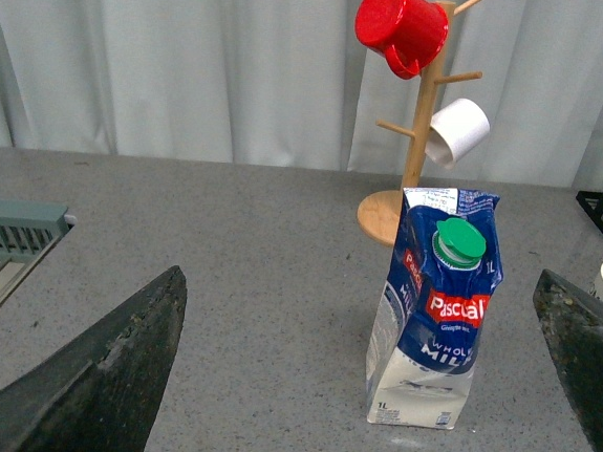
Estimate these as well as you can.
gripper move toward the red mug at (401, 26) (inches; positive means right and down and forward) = [2.7, -0.7, 13.6]
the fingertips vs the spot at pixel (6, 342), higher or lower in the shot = higher
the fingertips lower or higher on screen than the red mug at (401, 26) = lower
